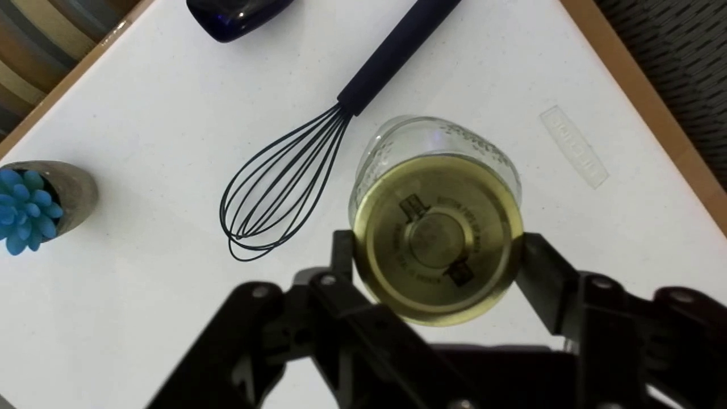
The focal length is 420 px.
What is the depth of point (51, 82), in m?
0.400
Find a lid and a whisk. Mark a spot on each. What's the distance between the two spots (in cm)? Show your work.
Lid: pixel (438, 225), depth: about 15.5 cm
Whisk: pixel (271, 199), depth: about 35.4 cm
Gap across the image: about 10.7 cm
Depth gap = 35.4 - 15.5 = 19.9 cm
Total distance = sqrt(gap across the image^2 + depth gap^2) = sqrt(10.7^2 + 19.9^2) = 22.6 cm
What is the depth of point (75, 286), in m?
0.381
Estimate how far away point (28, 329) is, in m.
0.392
